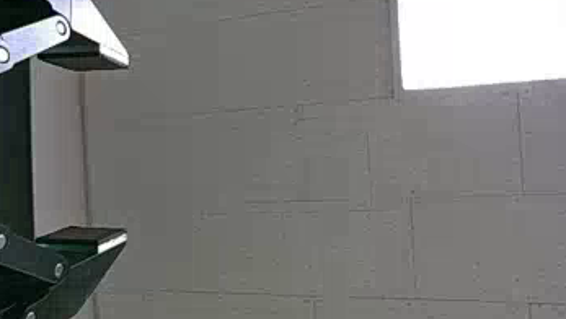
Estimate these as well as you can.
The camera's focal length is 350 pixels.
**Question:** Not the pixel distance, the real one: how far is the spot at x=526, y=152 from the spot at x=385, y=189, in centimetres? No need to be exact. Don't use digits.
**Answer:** thirty-eight centimetres

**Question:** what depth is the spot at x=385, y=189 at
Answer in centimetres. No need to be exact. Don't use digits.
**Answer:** one hundred four centimetres

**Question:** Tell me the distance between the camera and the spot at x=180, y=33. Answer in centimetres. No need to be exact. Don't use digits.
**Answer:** one hundred fifteen centimetres

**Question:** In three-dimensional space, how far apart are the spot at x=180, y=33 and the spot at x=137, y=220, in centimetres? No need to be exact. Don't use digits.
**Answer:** sixty-five centimetres

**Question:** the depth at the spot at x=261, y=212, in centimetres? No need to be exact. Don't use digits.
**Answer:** one hundred eleven centimetres

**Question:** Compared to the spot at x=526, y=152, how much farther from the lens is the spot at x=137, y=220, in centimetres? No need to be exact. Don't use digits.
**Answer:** twenty-five centimetres

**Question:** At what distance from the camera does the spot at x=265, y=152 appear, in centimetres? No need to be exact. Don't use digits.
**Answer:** one hundred ten centimetres

